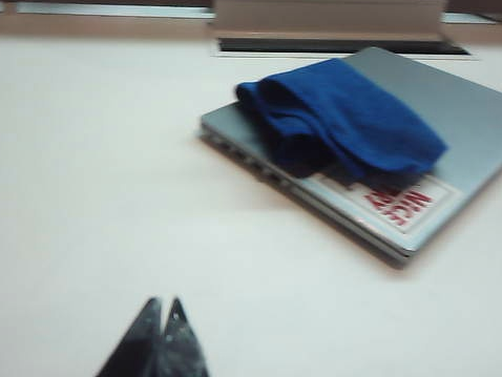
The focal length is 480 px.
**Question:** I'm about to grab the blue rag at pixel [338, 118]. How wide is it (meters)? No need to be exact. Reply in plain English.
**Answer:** From the image, the width of the blue rag at pixel [338, 118] is estimated at 0.15 m.

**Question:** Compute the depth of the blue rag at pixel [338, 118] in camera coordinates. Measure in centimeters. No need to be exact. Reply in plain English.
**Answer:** From the lens, the blue rag at pixel [338, 118] is about 41 cm away.

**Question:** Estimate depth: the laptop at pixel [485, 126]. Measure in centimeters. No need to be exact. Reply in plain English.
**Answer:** In this image, the depth of the laptop at pixel [485, 126] is roughly 48 cm.

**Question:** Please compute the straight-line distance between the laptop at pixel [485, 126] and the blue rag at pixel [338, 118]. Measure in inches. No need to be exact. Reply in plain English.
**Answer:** distance from the laptop at pixel [485, 126] to the blue rag at pixel [338, 118] is roughly 7 in

